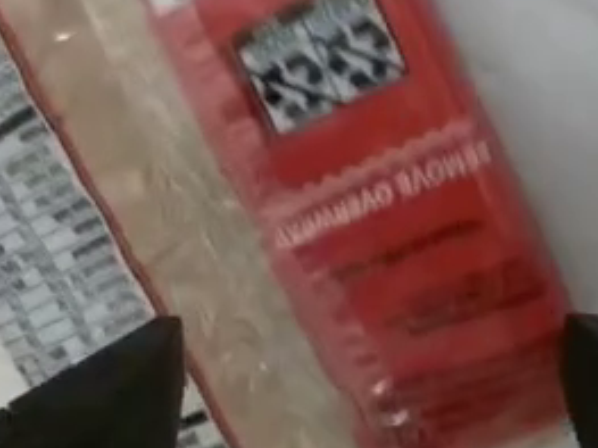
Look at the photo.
The z-distance from the camera to the surface at 537,237 is 0.113 m.
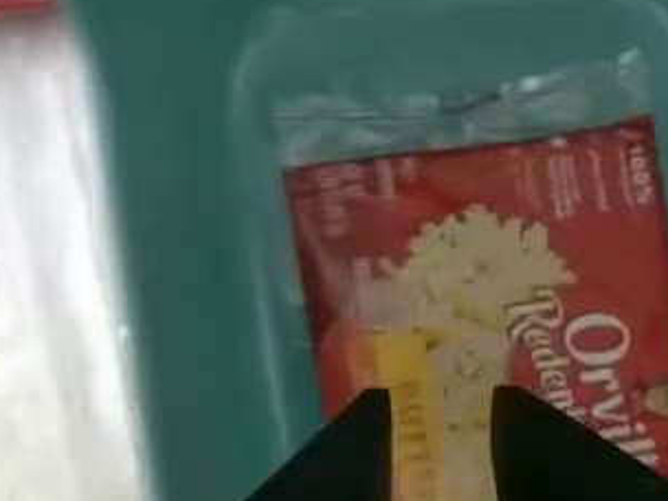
The z-distance from the camera to the surface at 113,401 is 0.205 m.
